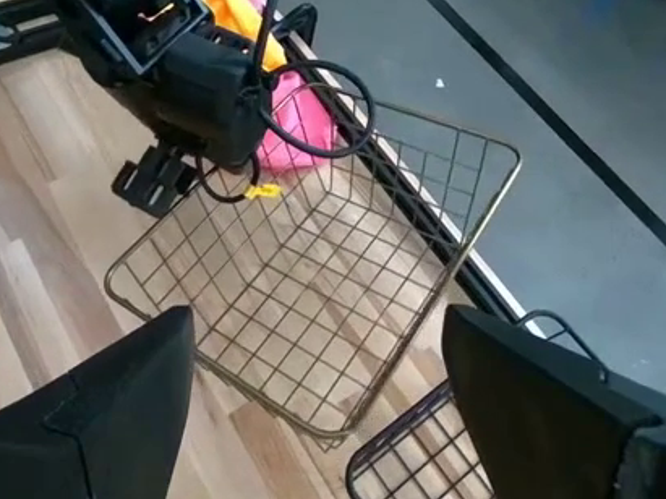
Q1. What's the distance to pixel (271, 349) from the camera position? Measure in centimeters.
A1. 50.3 cm

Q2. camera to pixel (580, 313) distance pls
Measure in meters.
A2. 1.647 m

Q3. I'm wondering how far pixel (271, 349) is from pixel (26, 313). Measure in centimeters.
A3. 23.0 cm

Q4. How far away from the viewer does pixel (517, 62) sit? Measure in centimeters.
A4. 208.7 cm

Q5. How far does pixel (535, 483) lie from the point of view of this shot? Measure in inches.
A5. 3.1 in

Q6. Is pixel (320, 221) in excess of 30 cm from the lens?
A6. yes

